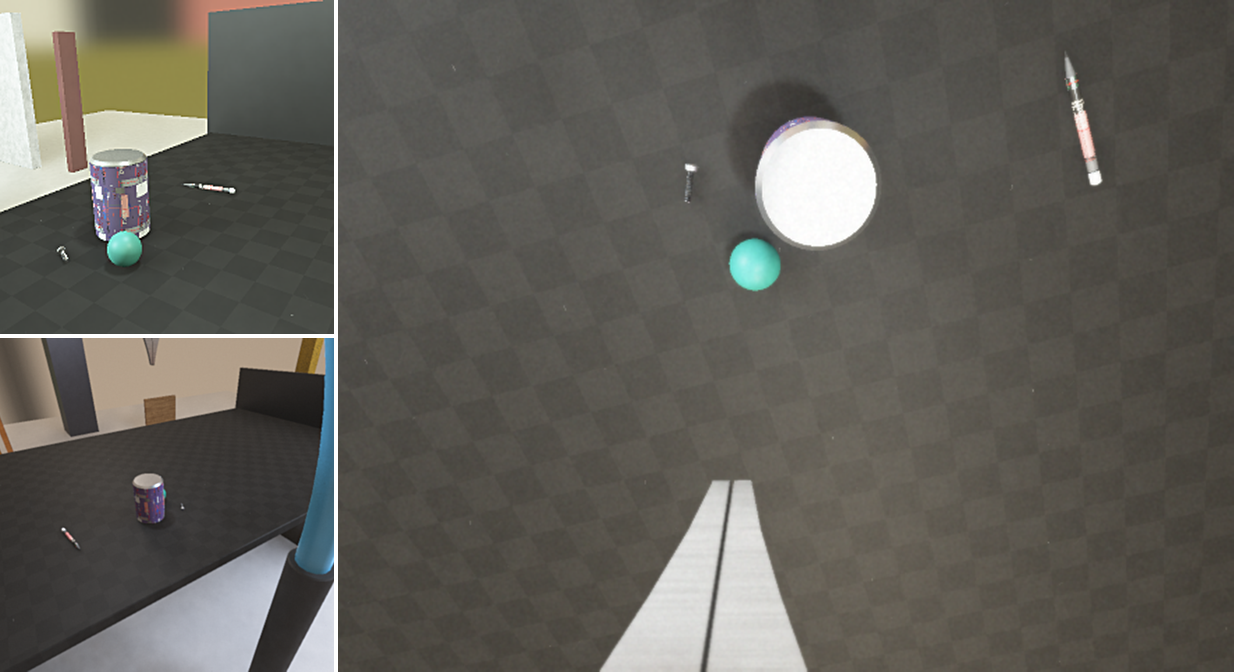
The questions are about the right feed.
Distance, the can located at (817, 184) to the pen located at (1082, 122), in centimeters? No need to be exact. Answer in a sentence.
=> Going straight from the can located at (817, 184) to the pen located at (1082, 122) covers 23 centimeters.
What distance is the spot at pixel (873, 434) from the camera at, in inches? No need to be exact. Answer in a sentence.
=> Relative to the camera, the spot at pixel (873, 434) sits at a depth of 20 inches.
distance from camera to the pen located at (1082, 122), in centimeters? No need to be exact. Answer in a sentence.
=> The pen located at (1082, 122) appears at a camera distance of 40 centimeters.
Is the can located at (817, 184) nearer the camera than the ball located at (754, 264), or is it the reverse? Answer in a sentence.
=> Checking the can located at (817, 184) against the ball located at (754, 264), the one with less depth is the can.
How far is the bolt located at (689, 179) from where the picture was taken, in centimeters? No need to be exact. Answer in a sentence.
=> Measured from the camera, the bolt located at (689, 179) is 41 centimeters away.
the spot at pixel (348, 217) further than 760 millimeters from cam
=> no
